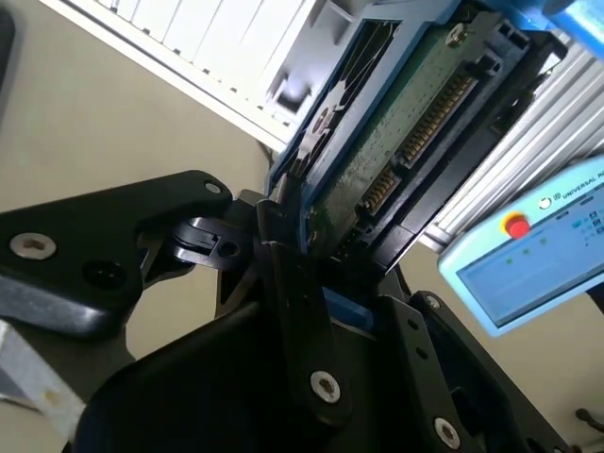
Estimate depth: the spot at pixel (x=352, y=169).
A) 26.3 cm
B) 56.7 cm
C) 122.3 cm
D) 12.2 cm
D) 12.2 cm
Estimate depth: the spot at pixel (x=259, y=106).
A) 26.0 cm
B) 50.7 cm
B) 50.7 cm
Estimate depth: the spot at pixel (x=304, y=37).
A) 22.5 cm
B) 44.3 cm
B) 44.3 cm
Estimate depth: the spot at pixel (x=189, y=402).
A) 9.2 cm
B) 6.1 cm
B) 6.1 cm
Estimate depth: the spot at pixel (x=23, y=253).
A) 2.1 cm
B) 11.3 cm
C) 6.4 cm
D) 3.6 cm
C) 6.4 cm
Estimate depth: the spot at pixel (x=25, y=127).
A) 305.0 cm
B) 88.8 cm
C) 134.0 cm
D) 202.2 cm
C) 134.0 cm
